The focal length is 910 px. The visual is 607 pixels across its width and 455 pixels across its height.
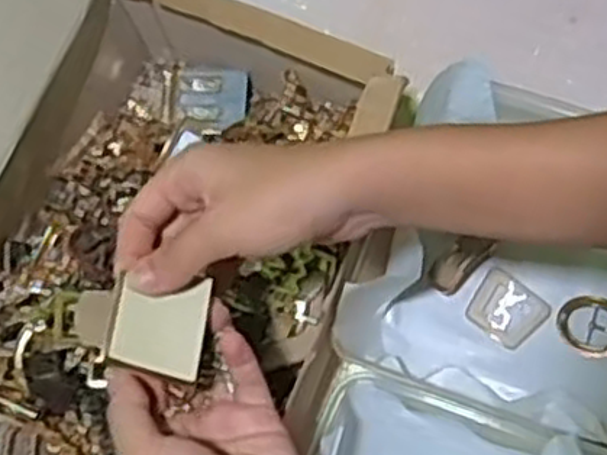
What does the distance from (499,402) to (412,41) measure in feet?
0.892

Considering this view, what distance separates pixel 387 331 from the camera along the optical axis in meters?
0.586

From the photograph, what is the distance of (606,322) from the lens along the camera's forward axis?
566 mm

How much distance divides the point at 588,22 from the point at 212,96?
27.7cm

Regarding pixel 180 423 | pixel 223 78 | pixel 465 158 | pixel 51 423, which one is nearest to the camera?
pixel 465 158

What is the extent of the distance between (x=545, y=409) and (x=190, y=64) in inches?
13.30

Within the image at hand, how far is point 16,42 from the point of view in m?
0.570

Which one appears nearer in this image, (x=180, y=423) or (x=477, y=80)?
(x=180, y=423)

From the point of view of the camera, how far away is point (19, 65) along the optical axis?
0.569m

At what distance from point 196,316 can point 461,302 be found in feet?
0.714

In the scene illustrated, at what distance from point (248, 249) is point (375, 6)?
1.075ft

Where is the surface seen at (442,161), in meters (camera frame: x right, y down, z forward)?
(0.060, -0.028, 0.392)

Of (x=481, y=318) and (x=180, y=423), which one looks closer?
(x=180, y=423)

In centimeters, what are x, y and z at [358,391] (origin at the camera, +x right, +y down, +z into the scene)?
(3.3, 9.2, 52.6)

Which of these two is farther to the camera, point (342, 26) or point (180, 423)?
point (342, 26)

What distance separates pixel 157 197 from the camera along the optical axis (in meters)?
0.435

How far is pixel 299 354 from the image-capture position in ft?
1.772

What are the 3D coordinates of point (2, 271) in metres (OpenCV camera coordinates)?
(-0.171, 0.024, 0.594)

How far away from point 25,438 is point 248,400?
0.591 feet

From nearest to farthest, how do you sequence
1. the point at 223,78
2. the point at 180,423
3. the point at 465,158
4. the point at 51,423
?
1. the point at 465,158
2. the point at 180,423
3. the point at 51,423
4. the point at 223,78

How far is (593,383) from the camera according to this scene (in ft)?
1.833

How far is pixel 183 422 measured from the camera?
445 millimetres

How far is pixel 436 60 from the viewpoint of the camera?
25.85 inches
